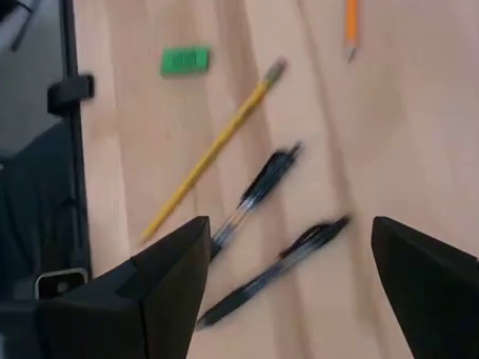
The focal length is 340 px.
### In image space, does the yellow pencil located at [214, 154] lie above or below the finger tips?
Above.

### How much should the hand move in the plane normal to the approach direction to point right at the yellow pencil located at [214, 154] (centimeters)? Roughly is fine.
left: 4, down: 3

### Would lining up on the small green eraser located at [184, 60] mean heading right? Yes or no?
No.

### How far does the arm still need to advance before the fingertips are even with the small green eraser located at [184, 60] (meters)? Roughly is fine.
0.20

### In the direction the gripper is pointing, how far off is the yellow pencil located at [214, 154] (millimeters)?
160

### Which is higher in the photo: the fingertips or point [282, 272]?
The fingertips.

